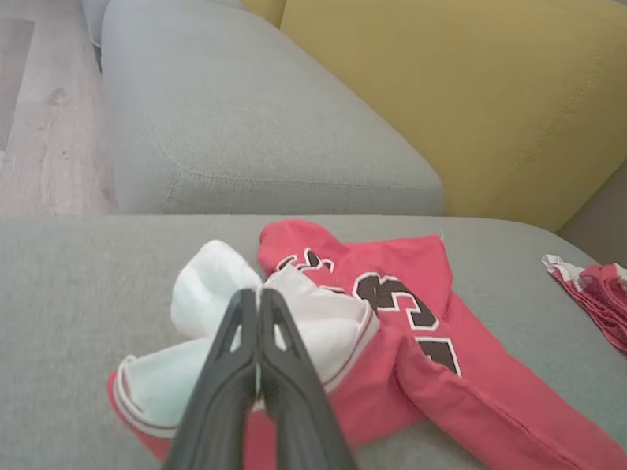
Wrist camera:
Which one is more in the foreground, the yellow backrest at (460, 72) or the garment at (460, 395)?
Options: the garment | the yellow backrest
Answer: the garment
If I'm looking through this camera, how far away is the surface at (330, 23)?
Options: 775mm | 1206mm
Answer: 1206mm
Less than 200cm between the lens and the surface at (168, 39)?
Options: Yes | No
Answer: Yes
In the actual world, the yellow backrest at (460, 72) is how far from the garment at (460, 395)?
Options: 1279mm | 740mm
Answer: 740mm
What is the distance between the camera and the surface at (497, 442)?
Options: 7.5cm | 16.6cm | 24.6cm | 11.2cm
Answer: 24.6cm
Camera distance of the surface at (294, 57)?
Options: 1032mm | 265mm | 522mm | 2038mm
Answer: 1032mm
